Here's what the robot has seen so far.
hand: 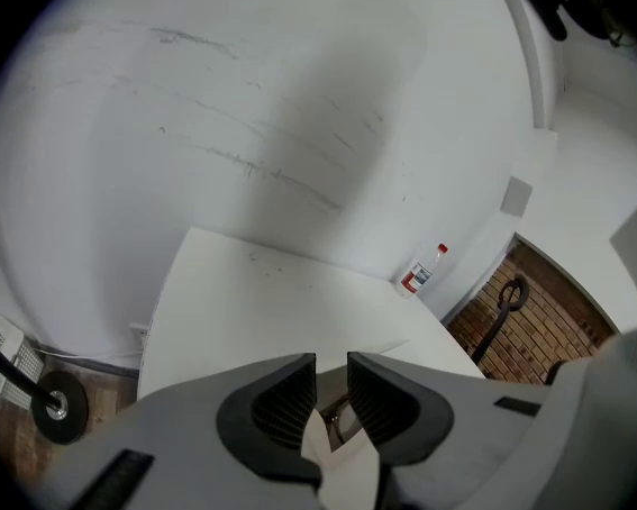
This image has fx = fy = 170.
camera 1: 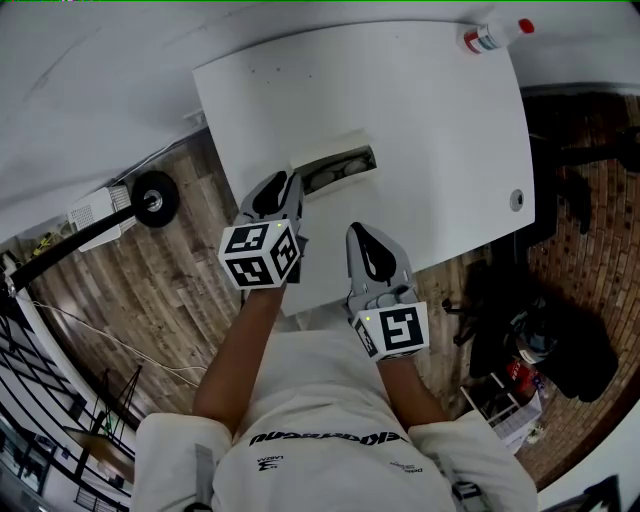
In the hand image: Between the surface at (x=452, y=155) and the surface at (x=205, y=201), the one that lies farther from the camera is the surface at (x=452, y=155).
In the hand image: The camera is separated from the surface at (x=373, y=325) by 32.0 centimetres.
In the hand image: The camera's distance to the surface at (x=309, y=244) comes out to 39.8 centimetres.
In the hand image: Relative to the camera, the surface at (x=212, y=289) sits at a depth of 20.2 centimetres.
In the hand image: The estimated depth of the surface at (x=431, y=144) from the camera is 35.1 centimetres.
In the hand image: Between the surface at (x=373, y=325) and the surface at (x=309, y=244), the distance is 23.0 centimetres.
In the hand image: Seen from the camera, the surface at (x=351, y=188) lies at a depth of 35.5 centimetres.
